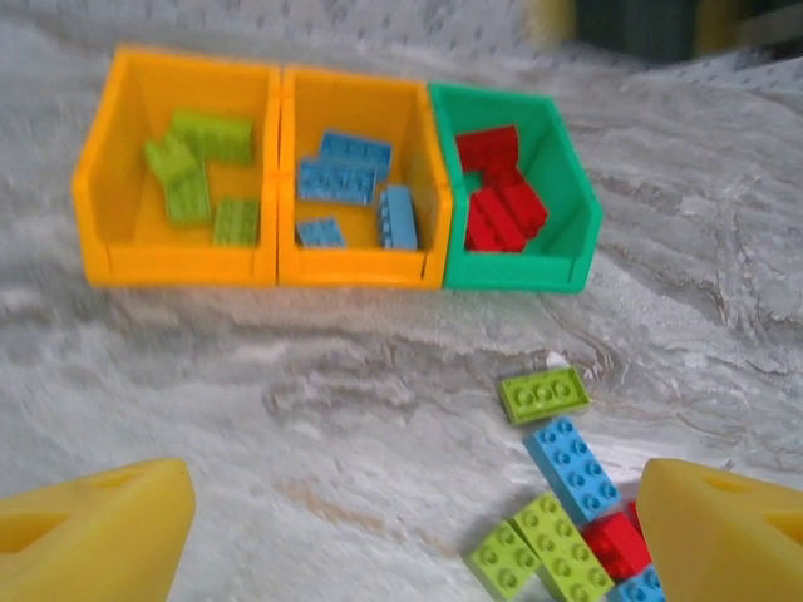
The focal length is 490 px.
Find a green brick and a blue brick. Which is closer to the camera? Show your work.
Green brick: at (542, 393), depth ≈ 36.7 cm
Blue brick: at (576, 468), depth ≈ 33.0 cm
Compare the depths: 33.0 < 36.7
Closer to the camera: blue brick
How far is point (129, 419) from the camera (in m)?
0.31
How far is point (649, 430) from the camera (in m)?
0.38
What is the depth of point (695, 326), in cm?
44.4
